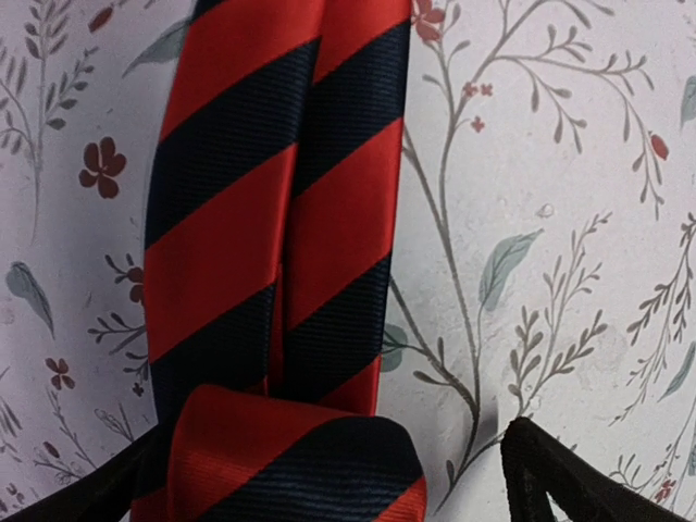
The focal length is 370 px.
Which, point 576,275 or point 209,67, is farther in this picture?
point 576,275

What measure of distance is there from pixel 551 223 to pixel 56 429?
17.6 cm

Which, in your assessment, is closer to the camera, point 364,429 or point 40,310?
point 364,429

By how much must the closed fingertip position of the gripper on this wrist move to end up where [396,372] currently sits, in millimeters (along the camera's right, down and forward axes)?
(13, -20, 2)

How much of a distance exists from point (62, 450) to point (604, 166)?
0.680 feet

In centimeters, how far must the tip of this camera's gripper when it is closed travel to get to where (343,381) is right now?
2.2

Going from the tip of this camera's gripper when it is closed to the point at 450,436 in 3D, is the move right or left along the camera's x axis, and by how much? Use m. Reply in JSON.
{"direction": "right", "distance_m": 0.031}

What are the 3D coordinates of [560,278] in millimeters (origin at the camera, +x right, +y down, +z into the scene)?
(62, 7, 95)

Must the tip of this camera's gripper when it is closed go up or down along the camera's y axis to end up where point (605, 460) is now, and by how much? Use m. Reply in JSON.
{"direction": "down", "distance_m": 0.028}

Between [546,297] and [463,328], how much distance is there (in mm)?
27

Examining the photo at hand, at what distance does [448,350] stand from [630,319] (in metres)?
0.068

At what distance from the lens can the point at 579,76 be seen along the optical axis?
3.45 inches

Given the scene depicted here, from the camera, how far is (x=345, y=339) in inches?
3.38

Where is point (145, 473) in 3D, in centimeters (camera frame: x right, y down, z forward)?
(-4.6, 5.0, 6.7)

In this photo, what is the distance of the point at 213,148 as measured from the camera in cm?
7.6

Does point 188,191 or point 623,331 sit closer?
point 188,191

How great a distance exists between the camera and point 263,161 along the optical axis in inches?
3.01

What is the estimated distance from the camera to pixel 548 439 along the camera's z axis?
0.074 metres

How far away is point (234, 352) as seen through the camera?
82 mm

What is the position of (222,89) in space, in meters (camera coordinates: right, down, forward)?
(-0.027, -0.037, 0.074)

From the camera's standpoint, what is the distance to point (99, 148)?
8.5cm

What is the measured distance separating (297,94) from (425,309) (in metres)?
0.061

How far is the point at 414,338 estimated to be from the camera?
0.095 m

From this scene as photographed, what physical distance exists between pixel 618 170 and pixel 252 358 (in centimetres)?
11.8

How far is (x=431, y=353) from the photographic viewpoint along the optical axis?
96mm
